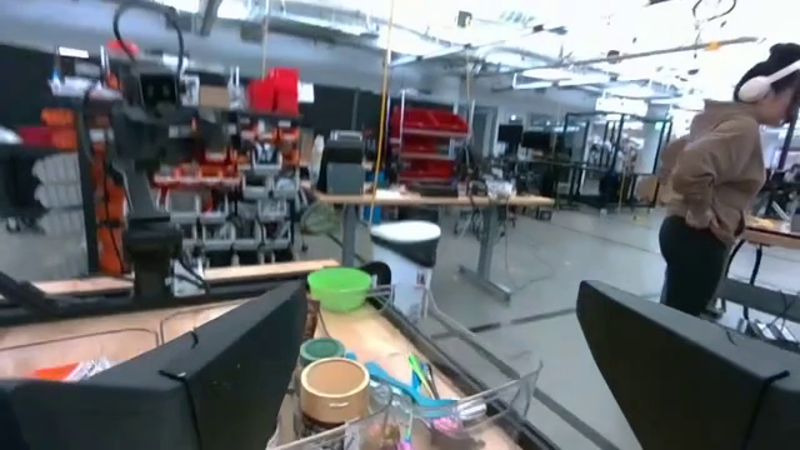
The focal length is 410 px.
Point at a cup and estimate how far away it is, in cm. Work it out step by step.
Position in the image: (333, 388)
Endpoints: (300, 397), (369, 397)
Size in pixels = 369 - 300 = 69 px
Actual size ≈ 5.6 cm
Depth = focal length * actual size / size in pixels = 410 * 5.6 / 69 = 33.3 cm
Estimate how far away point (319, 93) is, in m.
4.971
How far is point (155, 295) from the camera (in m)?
0.679
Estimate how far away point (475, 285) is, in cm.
322.6
